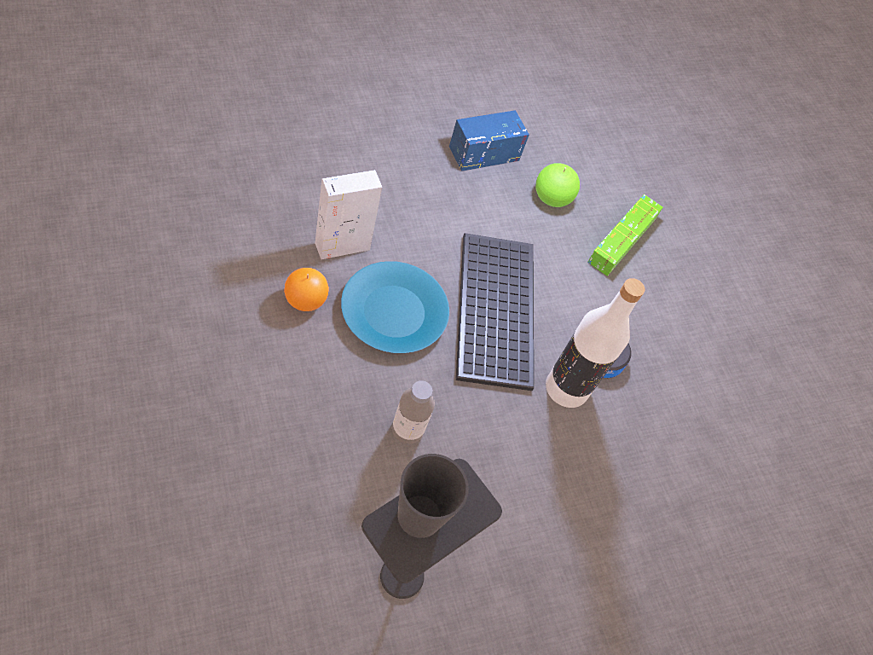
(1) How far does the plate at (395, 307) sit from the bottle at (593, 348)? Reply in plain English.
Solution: That's roughly 0.36 metres.
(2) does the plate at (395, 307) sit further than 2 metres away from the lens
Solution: No
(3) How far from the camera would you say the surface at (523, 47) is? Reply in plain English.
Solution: That's 1.88 metres.
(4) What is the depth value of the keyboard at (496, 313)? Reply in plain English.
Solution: Looks like 1.48 metres.
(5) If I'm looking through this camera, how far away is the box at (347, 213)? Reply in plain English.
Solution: Its depth is about 1.40 metres.
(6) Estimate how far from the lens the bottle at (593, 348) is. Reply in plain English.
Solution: Close to 1.27 metres.
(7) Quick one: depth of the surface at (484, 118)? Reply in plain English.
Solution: It's roughly 1.64 metres from the lens.
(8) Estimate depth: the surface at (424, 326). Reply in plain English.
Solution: Its depth is about 1.45 metres.
